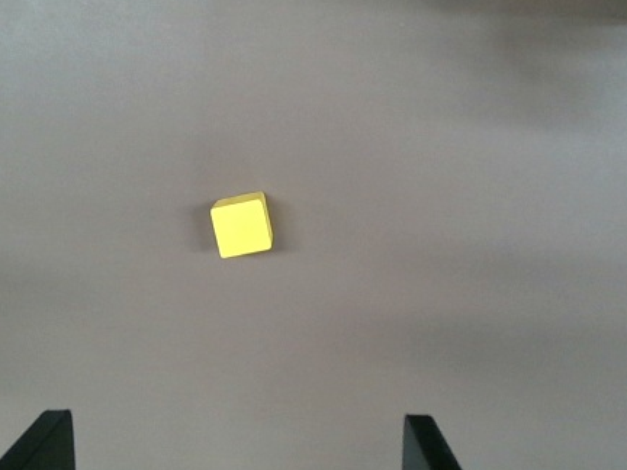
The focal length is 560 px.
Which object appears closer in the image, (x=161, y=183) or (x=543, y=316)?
(x=161, y=183)

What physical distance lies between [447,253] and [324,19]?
26.4 centimetres

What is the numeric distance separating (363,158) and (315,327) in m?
0.185

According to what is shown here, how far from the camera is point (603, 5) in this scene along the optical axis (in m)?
0.538

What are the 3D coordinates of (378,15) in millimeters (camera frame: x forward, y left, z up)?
(530, -61, 208)

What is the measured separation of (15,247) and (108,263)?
9.8 cm

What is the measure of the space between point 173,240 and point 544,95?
0.396 m

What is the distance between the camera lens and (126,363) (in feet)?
1.980

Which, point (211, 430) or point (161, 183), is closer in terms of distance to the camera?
point (161, 183)

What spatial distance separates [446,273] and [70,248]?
1.287 ft

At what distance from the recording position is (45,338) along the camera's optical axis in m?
0.593

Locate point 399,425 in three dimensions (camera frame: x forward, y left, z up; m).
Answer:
(0.636, -0.096, -0.213)

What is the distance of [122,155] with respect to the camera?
1.805 ft

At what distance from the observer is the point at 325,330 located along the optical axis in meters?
0.604

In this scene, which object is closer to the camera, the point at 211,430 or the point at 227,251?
the point at 227,251

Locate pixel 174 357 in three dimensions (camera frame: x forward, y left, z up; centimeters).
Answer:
(60.5, 15.1, -13.3)

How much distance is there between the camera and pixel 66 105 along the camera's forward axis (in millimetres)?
535

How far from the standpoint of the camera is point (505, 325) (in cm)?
61.2

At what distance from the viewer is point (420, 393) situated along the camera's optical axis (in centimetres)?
62.7

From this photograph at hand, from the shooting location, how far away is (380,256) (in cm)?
58.7

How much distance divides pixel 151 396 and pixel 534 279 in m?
0.431
